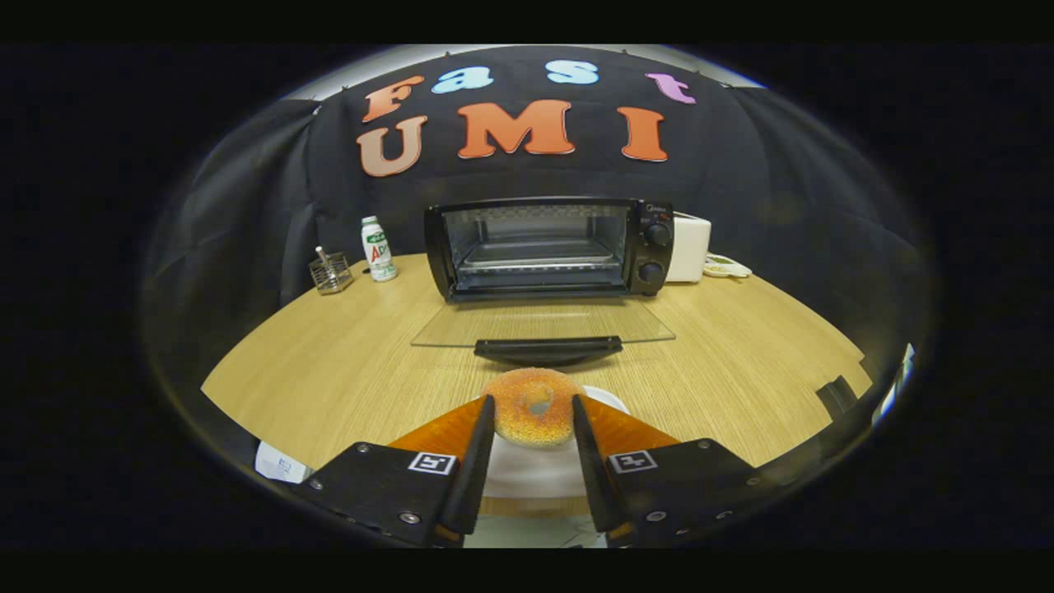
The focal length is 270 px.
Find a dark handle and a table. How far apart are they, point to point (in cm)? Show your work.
Dark handle: pixel (547, 349), depth ≈ 26.2 cm
Table: pixel (329, 354), depth ≈ 32.5 cm
Gap in the image plane ≈ 33.4 cm
Depth gap = 32.5 - 26.2 = 6.3 cm
Total distance = √(gap in the image plane² + depth gap²) = √(33.4² + 6.3²) = 34.0 cm
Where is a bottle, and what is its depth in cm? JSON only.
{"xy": [378, 249], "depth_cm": 54.9}
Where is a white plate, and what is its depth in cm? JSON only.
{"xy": [528, 478], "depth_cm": 15.9}
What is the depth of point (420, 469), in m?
0.062
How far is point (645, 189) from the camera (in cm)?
76.0
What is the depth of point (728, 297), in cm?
40.7
